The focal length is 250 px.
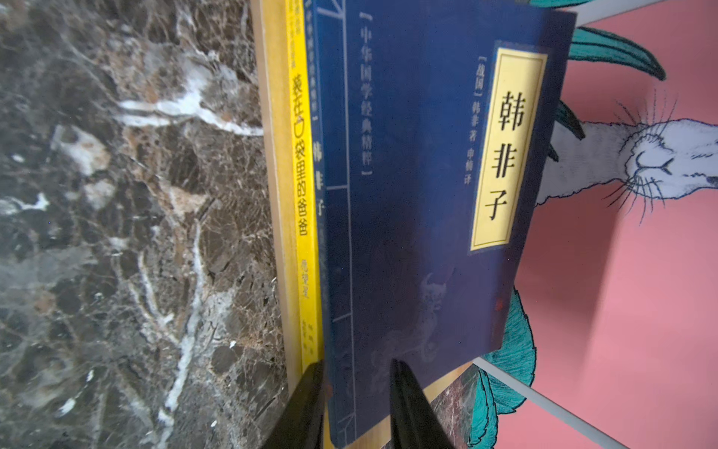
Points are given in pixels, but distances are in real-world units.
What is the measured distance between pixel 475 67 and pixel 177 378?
0.659 feet

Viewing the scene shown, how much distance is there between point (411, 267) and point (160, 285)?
0.393 feet

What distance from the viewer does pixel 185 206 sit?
12.0cm

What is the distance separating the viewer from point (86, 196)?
0.325 ft

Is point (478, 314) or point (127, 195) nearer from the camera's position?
point (127, 195)

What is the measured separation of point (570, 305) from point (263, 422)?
1.146 feet

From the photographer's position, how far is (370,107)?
9.1 cm

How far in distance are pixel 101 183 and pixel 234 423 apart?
0.467 ft

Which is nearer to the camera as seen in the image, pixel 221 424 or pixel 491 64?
pixel 491 64

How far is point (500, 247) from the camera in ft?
0.504

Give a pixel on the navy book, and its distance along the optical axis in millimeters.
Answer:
(420, 195), 115 millimeters

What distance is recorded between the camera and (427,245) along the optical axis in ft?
0.409

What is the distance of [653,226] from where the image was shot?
9.58 inches

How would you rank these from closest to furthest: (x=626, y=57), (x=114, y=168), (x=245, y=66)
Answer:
(x=114, y=168)
(x=245, y=66)
(x=626, y=57)

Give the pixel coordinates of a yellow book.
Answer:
(307, 155)

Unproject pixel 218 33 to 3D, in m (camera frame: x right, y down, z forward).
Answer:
(-0.062, -0.085, 0.115)

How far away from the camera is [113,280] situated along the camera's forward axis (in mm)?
109

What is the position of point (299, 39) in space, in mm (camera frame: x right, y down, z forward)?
(-20, -65, 91)

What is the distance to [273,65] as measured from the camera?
0.098 metres
